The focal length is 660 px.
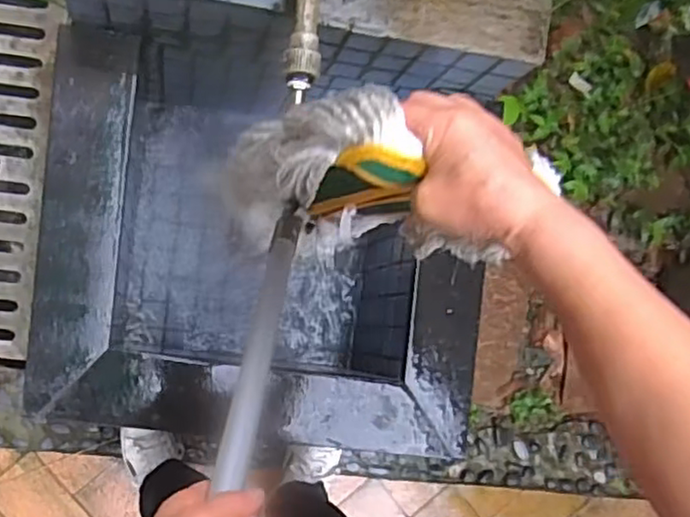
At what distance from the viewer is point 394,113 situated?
1.384 feet

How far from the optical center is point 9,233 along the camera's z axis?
1155mm

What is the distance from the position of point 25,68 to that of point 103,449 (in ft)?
2.283

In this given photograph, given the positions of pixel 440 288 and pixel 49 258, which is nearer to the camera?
pixel 49 258

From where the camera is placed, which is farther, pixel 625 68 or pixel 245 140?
pixel 625 68

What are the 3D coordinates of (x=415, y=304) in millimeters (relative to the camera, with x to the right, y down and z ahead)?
(100, 73, 998)

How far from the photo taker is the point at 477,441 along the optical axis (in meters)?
1.349

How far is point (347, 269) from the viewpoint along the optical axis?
1235mm

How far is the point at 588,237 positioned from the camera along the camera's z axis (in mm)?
384

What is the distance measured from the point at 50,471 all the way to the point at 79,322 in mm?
424

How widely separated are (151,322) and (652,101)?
1.090 metres

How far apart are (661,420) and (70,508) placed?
108.1 centimetres

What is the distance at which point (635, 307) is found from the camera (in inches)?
14.08

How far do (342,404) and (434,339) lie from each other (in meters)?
0.168

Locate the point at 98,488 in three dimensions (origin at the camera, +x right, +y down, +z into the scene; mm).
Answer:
(-453, 423, 1126)

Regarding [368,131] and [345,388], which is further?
[345,388]

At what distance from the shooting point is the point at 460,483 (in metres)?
1.333

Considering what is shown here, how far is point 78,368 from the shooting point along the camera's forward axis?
33.56 inches

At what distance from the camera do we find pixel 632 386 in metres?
0.345

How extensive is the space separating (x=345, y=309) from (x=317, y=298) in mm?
56

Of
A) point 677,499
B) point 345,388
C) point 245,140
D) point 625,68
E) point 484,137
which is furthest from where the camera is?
point 625,68

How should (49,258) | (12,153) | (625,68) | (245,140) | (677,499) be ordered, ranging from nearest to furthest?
(677,499) → (245,140) → (49,258) → (12,153) → (625,68)

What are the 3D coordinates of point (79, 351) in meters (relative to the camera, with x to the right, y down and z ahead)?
(-0.363, 0.127, 0.857)
